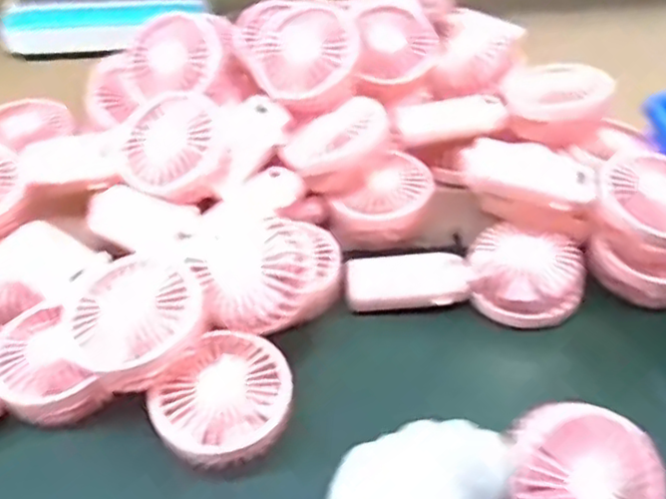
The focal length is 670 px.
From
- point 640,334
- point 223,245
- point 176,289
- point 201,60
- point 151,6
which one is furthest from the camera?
point 151,6

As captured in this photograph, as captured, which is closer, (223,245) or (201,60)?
(223,245)

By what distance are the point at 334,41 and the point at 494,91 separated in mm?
165

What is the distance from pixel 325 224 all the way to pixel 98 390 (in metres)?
0.23

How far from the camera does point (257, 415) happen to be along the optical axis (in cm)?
43.1

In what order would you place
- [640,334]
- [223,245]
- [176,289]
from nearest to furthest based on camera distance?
[176,289], [223,245], [640,334]

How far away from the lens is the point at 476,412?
479 millimetres

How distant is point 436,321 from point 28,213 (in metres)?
0.34

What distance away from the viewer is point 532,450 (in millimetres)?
379

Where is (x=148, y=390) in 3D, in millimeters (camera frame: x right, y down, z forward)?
(-119, 91, 434)

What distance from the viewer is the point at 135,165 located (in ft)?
1.76

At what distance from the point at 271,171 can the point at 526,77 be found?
254 millimetres

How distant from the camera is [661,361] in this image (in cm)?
51.0

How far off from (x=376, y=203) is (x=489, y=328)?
0.14 metres

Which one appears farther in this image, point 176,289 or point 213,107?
point 213,107

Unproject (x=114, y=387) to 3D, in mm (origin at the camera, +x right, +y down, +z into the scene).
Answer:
(-143, 90, 439)

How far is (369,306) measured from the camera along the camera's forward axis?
21.12 inches

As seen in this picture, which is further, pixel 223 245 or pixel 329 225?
pixel 329 225

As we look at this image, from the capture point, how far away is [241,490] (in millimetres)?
450

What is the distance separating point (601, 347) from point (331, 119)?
0.28 metres

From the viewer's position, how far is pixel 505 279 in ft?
1.72

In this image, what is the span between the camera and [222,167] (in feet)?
1.77

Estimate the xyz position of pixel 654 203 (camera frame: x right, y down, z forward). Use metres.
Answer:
(0.240, -0.035, 0.502)
